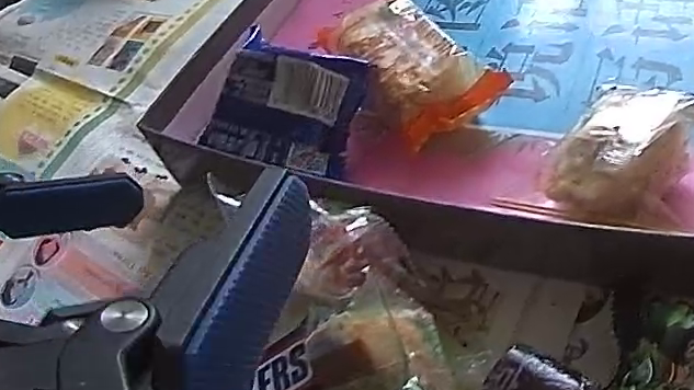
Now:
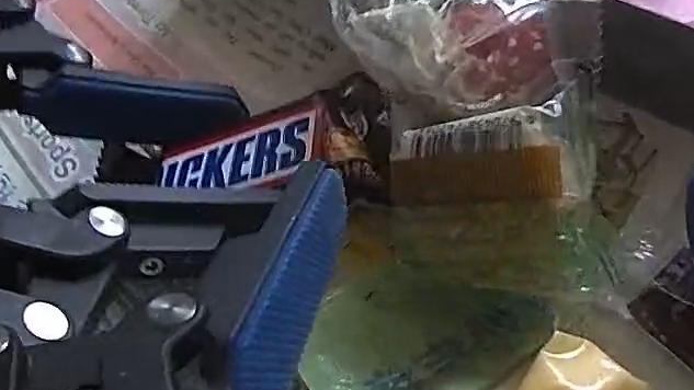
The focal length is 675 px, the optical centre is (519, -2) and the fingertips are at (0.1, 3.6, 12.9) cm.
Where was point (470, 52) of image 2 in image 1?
[329, 264]
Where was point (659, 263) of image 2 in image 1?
[485, 374]
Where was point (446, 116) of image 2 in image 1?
[324, 306]
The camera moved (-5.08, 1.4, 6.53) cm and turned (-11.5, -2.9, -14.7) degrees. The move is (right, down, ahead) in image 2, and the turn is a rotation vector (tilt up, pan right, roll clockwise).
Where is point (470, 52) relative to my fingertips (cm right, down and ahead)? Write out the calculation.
In image 1: (329, 264)
Lens distortion: too large to triangulate
Depth ≈ 13.3 cm
Right of the camera = (x − centre x) × depth ÷ focal length = (470 − 519) × 13.3 ÷ 675 = -1.0 cm
Down from the camera = (y − centre y) × depth ÷ focal length = (52 − (-2)) × 13.3 ÷ 675 = 1.1 cm
From the fingertips = (right, down, depth) − fingertips = (-1.0, 1.1, 13.3) − (0.1, 3.6, 12.9) = (-1.1, -2.5, 0.4) cm
Would the fingertips close on that exact spot? no
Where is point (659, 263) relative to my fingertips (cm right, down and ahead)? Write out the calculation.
In image 1: (485, 374)
Lens distortion: too large to triangulate
Depth ≈ 12.4 cm
Right of the camera ≈ 2.8 cm
Down from the camera ≈ 5.2 cm
From the fingertips = (right, down, depth) − fingertips = (2.8, 5.2, 12.4) − (0.1, 3.6, 12.9) = (2.7, 1.6, -0.5) cm
Would the fingertips close on that exact spot? maybe
